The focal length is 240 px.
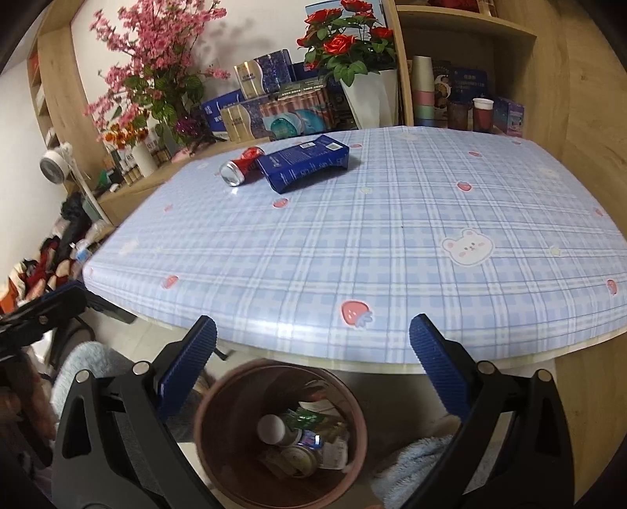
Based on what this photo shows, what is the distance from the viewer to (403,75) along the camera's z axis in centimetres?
46.0

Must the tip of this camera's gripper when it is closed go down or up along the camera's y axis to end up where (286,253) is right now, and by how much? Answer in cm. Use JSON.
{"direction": "up", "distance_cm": 3.4}

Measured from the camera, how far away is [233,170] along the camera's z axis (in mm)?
438

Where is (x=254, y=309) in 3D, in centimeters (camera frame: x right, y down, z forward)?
(-6.1, 6.0, 23.9)

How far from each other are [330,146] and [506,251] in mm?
345

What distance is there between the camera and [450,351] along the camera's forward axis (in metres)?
0.077

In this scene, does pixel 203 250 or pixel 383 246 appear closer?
pixel 383 246

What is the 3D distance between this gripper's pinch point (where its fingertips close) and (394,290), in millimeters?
117

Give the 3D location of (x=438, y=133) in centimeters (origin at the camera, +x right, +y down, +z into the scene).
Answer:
(31.8, -30.1, 50.4)

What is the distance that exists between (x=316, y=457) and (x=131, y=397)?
20.52 inches

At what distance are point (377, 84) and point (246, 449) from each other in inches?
35.99

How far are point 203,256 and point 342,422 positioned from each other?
1.463ft

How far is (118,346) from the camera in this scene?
824 mm

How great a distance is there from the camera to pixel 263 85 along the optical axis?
74.1 cm

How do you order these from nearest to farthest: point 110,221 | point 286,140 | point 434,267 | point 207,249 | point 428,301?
point 428,301 → point 434,267 → point 207,249 → point 286,140 → point 110,221

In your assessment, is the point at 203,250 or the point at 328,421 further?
the point at 328,421

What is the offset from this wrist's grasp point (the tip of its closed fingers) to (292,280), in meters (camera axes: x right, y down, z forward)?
(-0.024, -0.005, 0.127)

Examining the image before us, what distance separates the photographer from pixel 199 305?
0.261m

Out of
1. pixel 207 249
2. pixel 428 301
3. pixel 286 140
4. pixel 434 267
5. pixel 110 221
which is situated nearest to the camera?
pixel 428 301

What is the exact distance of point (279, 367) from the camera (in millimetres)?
365

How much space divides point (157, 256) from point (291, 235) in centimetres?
24.9

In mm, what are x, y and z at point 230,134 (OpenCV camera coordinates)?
(-369, -511, 929)

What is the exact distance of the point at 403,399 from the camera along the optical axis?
1.707 feet

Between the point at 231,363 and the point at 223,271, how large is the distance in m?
0.565

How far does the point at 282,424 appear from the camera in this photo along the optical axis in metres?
0.398

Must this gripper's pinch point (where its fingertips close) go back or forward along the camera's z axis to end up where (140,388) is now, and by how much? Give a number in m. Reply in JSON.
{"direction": "back", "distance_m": 0.077}

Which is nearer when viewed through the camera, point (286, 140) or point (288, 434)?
point (288, 434)
